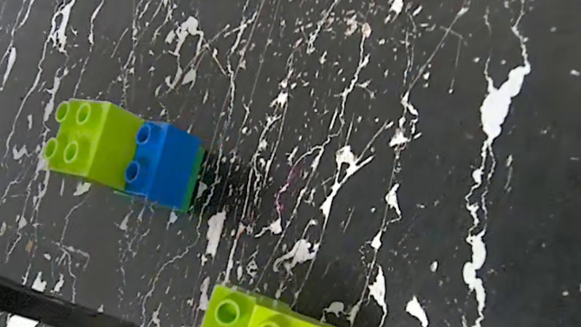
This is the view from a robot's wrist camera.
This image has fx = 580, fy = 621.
Edge to edge, the blue brick at (159, 173) spans 2.8 cm.
